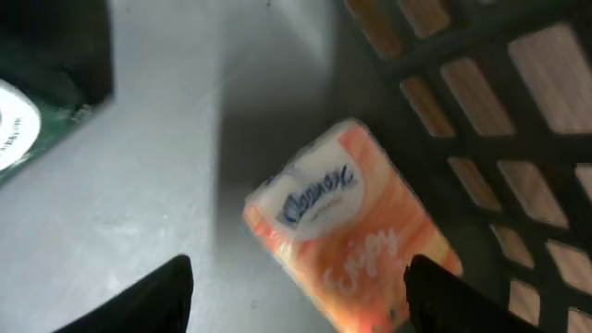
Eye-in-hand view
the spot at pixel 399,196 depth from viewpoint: 4.1 in
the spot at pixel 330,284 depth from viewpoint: 4.0 in
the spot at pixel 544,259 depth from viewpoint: 4.1 in
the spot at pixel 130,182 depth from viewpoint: 4.7 in
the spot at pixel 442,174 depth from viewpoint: 4.8 in
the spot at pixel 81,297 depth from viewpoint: 4.8 in
